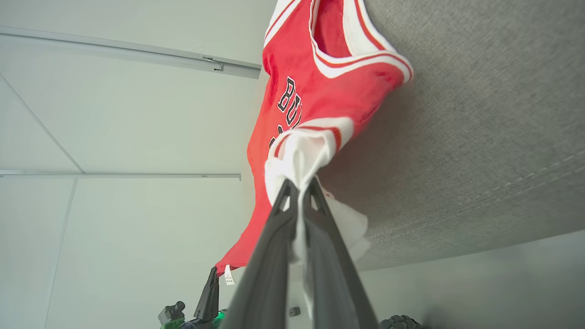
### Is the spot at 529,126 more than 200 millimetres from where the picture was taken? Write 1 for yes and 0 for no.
0

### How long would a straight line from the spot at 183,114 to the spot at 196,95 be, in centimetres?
12.2 centimetres

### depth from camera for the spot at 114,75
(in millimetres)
710 millimetres

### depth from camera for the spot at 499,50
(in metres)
0.108 metres

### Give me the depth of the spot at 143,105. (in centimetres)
84.5 centimetres

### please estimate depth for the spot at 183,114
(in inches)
37.0 inches

